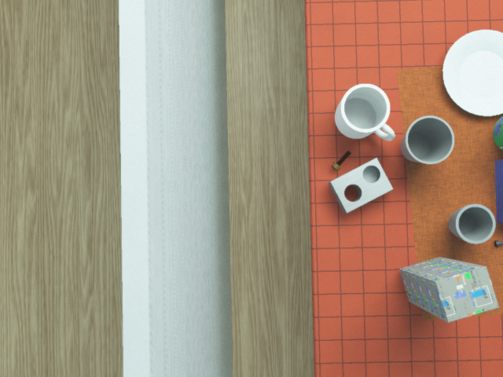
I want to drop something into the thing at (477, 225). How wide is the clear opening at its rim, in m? Around 0.052 m
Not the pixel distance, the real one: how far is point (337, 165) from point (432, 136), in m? Around 0.160 m
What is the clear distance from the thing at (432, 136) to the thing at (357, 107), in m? Around 0.015 m
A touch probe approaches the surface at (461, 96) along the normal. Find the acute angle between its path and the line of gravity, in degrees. Around 23°
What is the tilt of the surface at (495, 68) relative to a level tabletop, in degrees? Around 0°
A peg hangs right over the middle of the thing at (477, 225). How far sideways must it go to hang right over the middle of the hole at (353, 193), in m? Around 0.189 m
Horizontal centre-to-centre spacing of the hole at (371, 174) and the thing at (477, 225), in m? Around 0.172 m
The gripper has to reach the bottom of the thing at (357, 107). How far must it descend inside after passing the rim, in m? Around 0.084 m
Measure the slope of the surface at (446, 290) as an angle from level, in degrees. Around 0°
